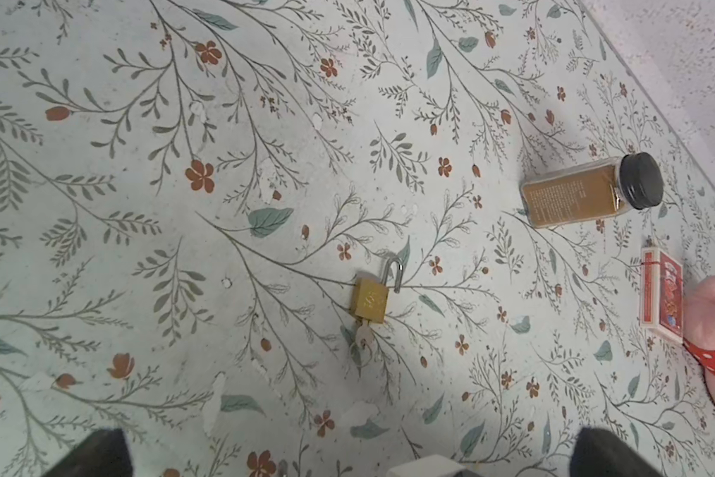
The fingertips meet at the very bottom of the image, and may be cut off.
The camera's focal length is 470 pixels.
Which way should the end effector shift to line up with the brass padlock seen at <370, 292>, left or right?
Right, as far as I can tell.
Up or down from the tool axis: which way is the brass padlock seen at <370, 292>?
Move down.
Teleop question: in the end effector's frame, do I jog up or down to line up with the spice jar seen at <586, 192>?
It's down.
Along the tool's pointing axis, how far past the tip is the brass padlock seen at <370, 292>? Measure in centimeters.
Close to 20 centimeters.
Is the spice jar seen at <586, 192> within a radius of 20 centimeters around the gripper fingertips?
nope
